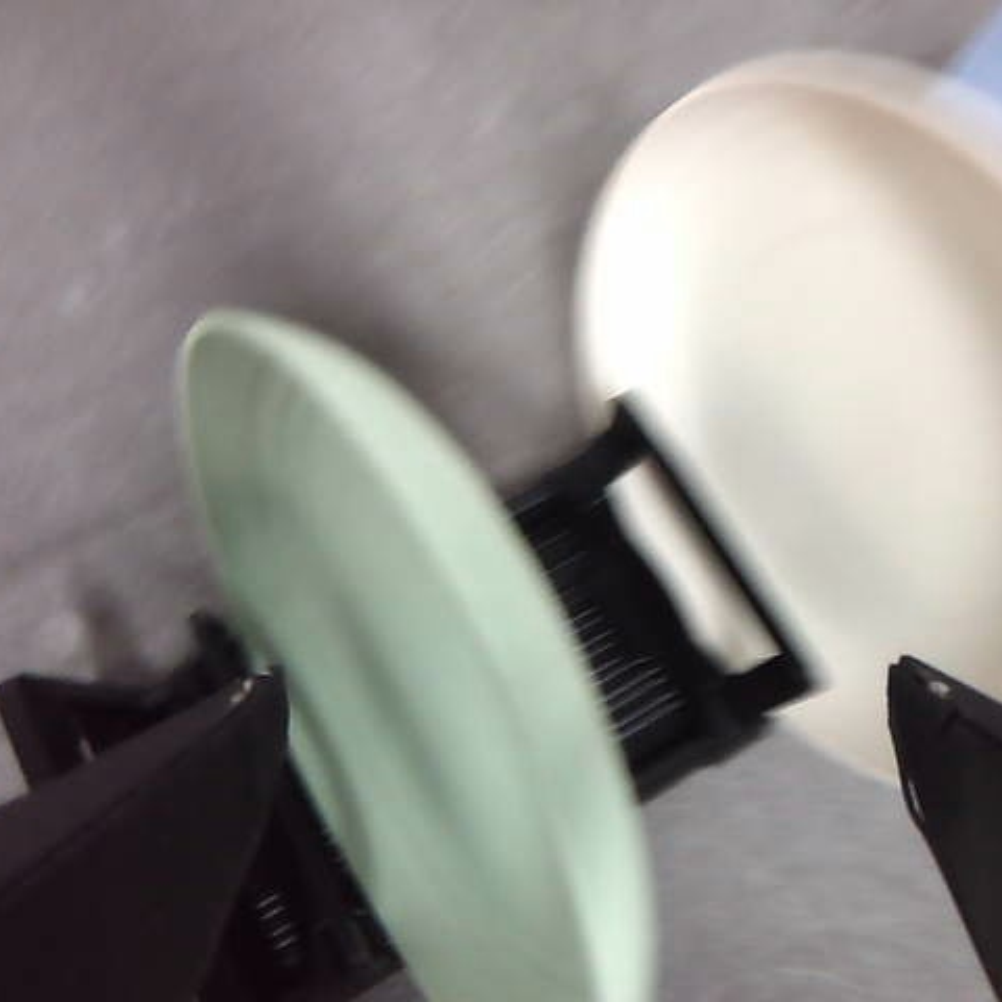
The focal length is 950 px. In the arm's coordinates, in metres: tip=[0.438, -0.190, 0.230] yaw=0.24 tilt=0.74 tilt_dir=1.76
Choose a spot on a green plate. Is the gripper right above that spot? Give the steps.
Green plate: pixel (456, 750)
Spot straight below the gripper: (582, 730)
Error right in the image ≈ -0.030 m
Error up in the image ≈ 0.008 m (measured parallel to the ground, though from here the point appears below the landing spot)
Image right, in the arm's axes = (cos(yaw), sin(yaw)) = (cos(0.24), sin(0.24)) = (0.971, 0.238)
Image up, in the arm's axes = (-sin(yaw), cos(yaw)) = (-0.238, 0.971)
Move = error right · image right + error up · image up = -0.030 · (0.971, 0.238) + 0.008 · (-0.238, 0.971) = (-0.031, 0.001) m
Target = tip + move = (0.438, -0.190) + (-0.031, 0.001) = (0.407, -0.189) m
Distance to move = √((-0.031)² + 0.001²) = 0.031 m
Lined up (within 0.02 m)? 0.031 ≥ 0.02, so no
